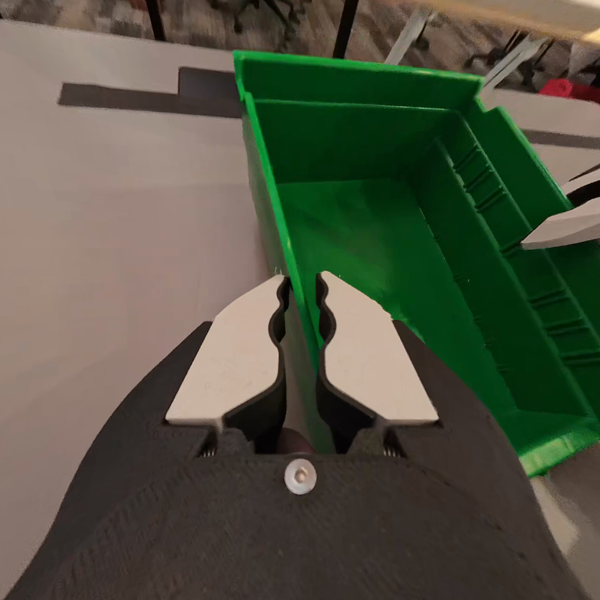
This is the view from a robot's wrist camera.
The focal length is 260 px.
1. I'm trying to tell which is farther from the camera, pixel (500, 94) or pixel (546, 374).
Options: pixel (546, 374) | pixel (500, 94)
pixel (500, 94)
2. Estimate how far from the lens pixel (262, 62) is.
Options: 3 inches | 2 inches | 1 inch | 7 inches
7 inches
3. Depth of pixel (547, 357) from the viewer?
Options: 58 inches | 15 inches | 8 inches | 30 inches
8 inches
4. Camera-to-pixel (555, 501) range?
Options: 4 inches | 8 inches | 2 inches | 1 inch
8 inches
